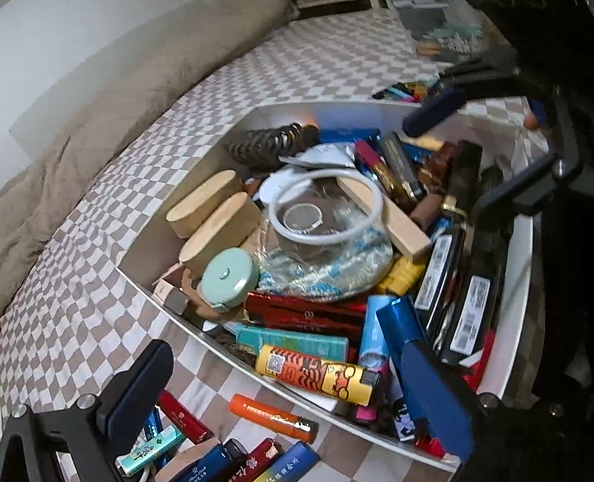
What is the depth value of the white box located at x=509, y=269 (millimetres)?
150

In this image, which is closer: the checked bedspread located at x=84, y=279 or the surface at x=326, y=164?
surface at x=326, y=164

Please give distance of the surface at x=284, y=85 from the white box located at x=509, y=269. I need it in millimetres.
660

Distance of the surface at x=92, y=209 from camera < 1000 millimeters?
Yes.

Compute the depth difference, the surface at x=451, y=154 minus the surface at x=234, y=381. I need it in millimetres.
-32

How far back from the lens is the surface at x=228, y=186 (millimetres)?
276

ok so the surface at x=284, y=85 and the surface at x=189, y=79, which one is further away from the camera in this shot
surface at x=189, y=79

